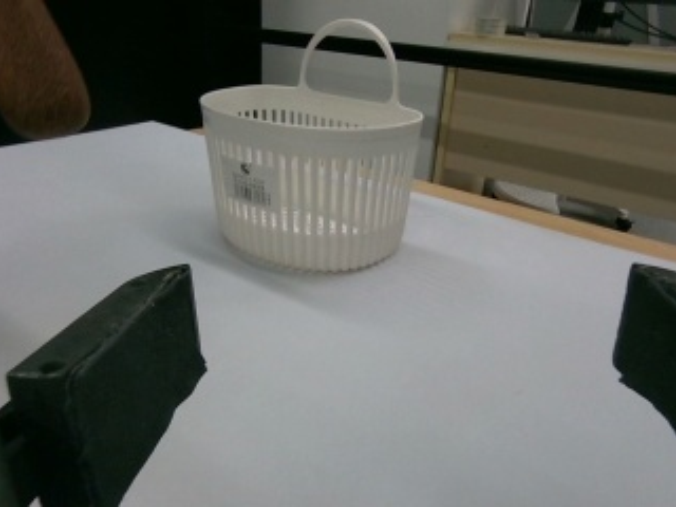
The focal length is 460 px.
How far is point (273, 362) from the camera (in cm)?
23.4
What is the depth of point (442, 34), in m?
1.374
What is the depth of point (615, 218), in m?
1.958
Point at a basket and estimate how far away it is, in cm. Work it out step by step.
Pixel: (311, 191)
Opposite edges: (211, 164), (420, 134)
Size in the image = √((420 − 211)² + (164 − 134)²) = 211 px
True size ≈ 14.1 cm
Distance = focal length × true size / size in the image = 460 × 14.1 / 211 = 30.7 cm
